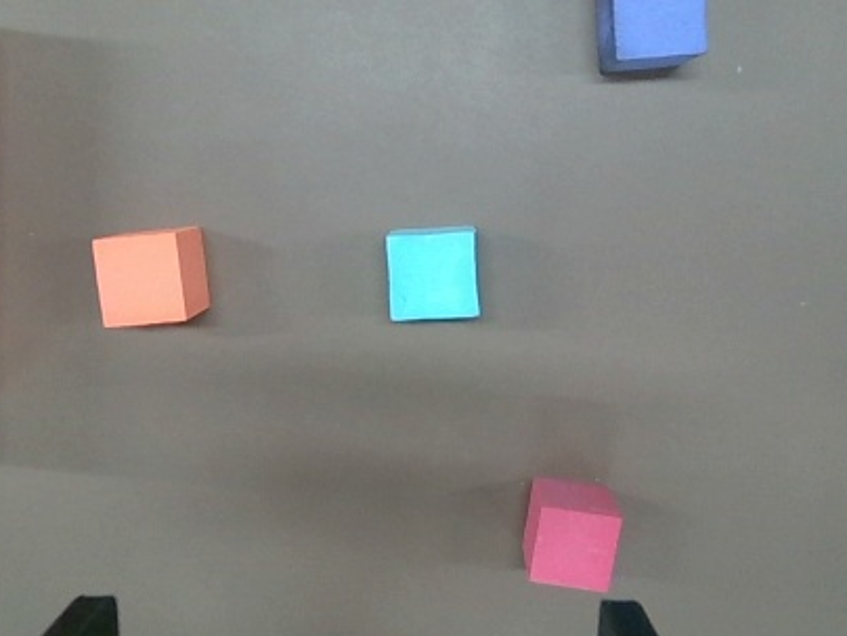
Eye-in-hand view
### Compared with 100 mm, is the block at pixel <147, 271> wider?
No.

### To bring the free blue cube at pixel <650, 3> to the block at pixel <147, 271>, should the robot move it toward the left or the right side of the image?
Left.

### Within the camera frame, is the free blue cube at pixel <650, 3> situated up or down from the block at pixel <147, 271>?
Up.

